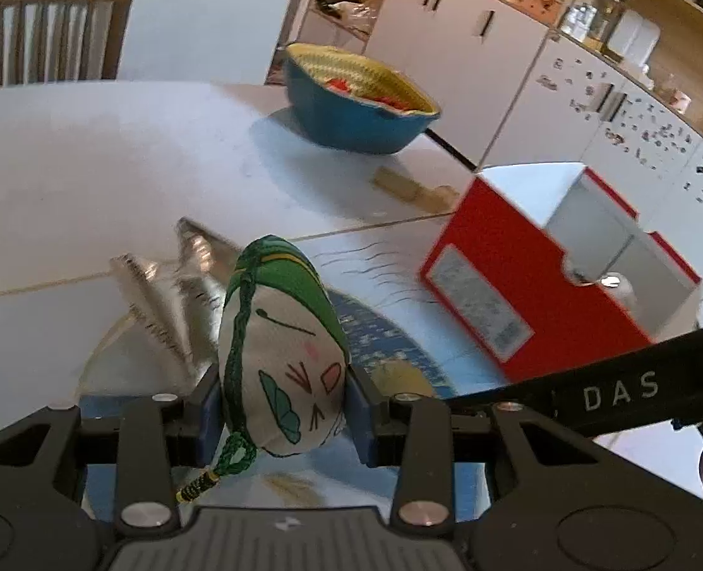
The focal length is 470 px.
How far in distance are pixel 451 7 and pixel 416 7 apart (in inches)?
9.22

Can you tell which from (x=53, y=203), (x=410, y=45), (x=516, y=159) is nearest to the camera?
(x=53, y=203)

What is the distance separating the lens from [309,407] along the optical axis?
133 millimetres

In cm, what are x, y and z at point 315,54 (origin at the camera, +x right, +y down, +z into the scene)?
(-4.0, -29.5, 55.3)

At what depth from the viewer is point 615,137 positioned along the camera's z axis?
173.3 cm

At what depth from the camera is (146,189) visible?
36.1cm

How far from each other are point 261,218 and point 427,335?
6.58 inches

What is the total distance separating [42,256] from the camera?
271mm

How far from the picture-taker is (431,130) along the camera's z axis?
2.45 meters

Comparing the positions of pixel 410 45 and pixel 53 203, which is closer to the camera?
pixel 53 203

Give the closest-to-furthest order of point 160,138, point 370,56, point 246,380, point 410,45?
point 246,380 < point 160,138 < point 410,45 < point 370,56

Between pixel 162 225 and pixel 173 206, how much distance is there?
1.03 inches

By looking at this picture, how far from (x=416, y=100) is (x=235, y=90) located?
23.3 cm

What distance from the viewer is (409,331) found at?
0.36m

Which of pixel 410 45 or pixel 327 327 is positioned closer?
pixel 327 327

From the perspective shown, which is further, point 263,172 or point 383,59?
point 383,59

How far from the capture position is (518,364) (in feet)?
1.19

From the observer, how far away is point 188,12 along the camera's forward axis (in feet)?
3.52

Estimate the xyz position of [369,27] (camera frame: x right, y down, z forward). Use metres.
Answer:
(0.152, -1.548, 2.558)

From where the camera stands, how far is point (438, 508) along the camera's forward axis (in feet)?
0.21

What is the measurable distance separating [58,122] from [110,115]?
5.7 cm

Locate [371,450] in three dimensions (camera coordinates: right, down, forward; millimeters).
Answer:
(5, 37, 102)

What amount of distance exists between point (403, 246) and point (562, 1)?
2.02 m
